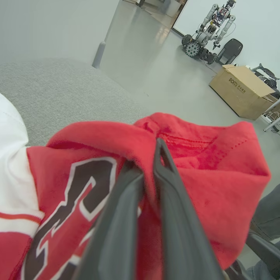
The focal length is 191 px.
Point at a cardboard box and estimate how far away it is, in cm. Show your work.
Location: (242, 91)
Endpoints: (218, 71), (265, 111)
Size in pixels = √((265 − 218)² + (111 − 71)²) = 62 px
Physical size ≈ 66.7 cm
Distance = focal length × physical size ÷ size in pixels = 191 × 66.7 ÷ 62 = 205.5 cm
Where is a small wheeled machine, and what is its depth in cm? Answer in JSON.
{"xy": [205, 35], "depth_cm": 298.5}
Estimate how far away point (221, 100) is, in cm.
215.5
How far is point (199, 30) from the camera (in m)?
3.051
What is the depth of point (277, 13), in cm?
295.8
